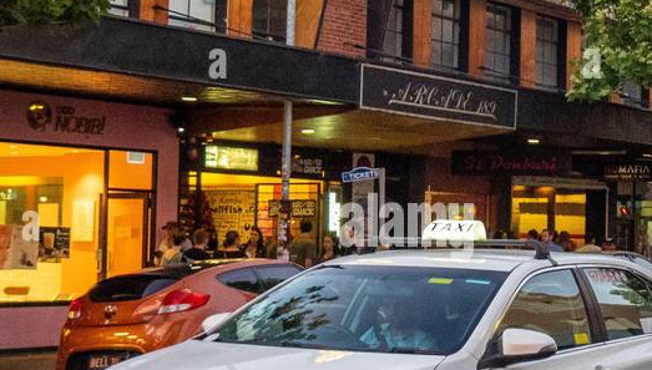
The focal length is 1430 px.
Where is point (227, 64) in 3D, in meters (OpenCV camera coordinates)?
(-1.26, -1.55, 18.65)

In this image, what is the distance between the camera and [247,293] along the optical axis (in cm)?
1440

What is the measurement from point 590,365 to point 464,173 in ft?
68.6

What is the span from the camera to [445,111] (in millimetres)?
22081

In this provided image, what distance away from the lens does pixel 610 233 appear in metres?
33.1

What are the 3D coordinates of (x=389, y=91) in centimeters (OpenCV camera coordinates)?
(93, -135, 2081)

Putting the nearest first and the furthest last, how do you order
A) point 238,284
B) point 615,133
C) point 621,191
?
1. point 238,284
2. point 615,133
3. point 621,191

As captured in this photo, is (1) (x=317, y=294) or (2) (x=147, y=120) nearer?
(1) (x=317, y=294)

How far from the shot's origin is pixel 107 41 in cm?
1745

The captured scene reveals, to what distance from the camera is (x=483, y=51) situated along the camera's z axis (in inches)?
1136

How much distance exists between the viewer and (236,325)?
7.37 meters

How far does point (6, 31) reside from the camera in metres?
16.5

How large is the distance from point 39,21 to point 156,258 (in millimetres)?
7624

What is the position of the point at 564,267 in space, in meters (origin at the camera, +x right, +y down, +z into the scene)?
(1.28, 0.44, 7.63)

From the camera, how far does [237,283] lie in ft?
47.6

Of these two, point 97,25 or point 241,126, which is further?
point 241,126

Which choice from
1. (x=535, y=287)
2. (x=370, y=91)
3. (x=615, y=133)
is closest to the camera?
(x=535, y=287)

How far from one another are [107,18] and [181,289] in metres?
4.58

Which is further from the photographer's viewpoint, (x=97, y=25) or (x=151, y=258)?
(x=151, y=258)

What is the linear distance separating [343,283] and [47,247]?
14146 millimetres

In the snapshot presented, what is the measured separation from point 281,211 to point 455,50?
373 inches

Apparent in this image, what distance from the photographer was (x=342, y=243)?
74.0 feet

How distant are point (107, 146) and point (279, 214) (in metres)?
3.10
